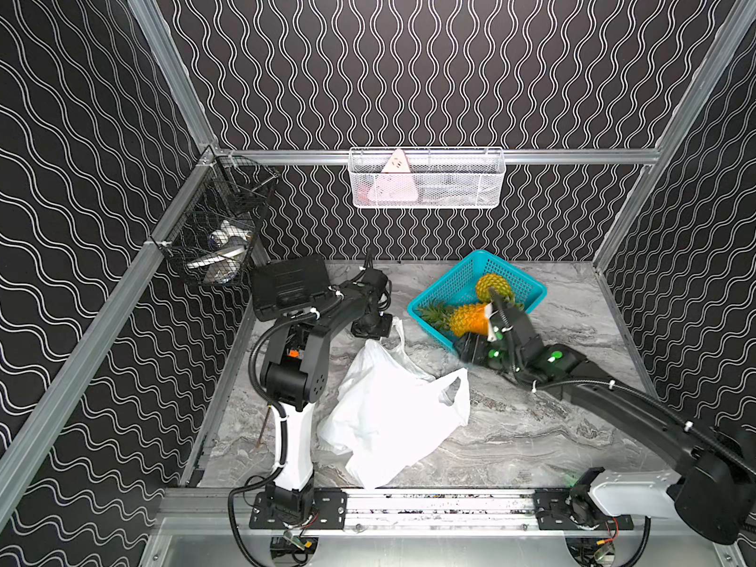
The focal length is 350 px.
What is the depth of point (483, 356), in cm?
71.8
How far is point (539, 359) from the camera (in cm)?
58.9
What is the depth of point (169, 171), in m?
0.797
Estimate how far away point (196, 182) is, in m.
0.851
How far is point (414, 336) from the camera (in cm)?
104.1
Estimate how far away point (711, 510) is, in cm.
41.6
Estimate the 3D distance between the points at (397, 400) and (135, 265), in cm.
59.4
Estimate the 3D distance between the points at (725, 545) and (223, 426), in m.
0.966
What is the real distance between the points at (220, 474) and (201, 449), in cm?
11.3
